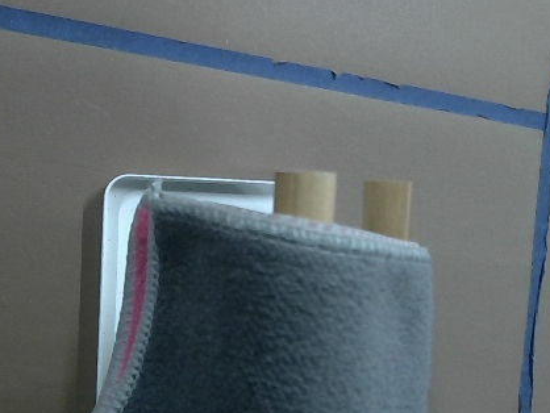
Question: Can you tell how far pixel (x=516, y=346) is from the camera?
Answer: roughly 346 mm

Question: Can you tell how far pixel (x=254, y=133) is from the camera?
Answer: roughly 288 mm

Question: Let me know the depth of pixel (x=54, y=140).
Answer: roughly 255 mm

